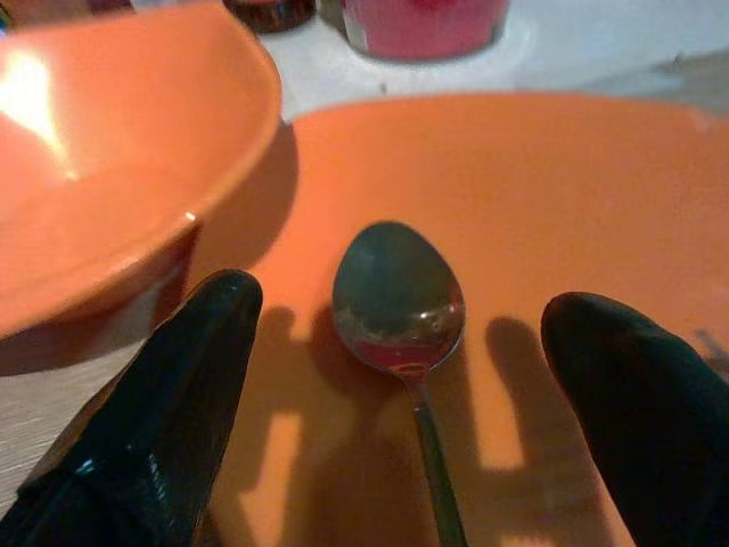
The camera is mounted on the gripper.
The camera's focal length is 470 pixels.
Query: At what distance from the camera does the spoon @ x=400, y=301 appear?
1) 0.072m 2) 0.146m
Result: 2)
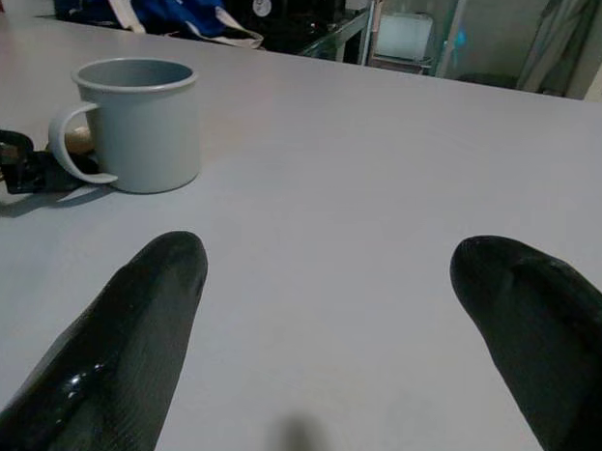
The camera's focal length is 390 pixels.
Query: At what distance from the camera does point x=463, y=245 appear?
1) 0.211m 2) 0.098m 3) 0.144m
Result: 2)
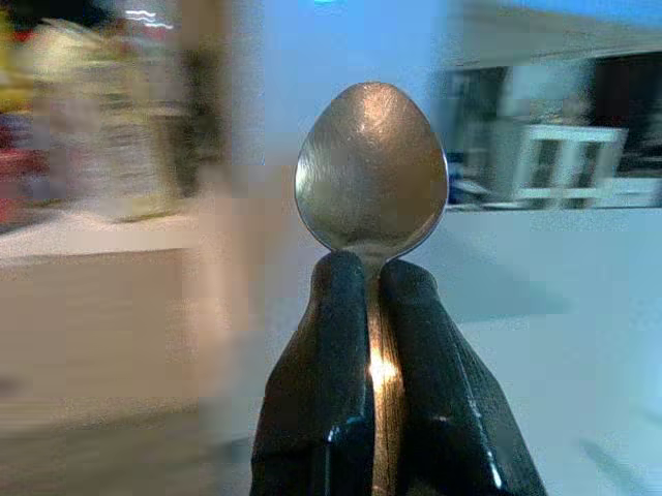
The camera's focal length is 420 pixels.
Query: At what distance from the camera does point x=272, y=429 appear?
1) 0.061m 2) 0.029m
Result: 1)
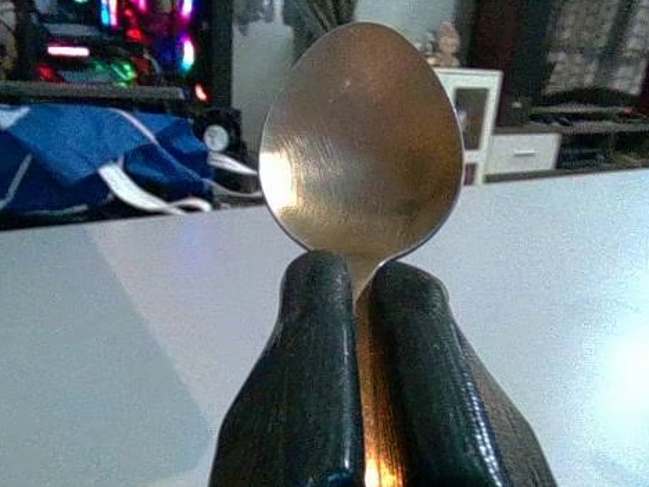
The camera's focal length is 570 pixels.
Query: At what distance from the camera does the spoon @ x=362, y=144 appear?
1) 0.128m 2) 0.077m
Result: 1)
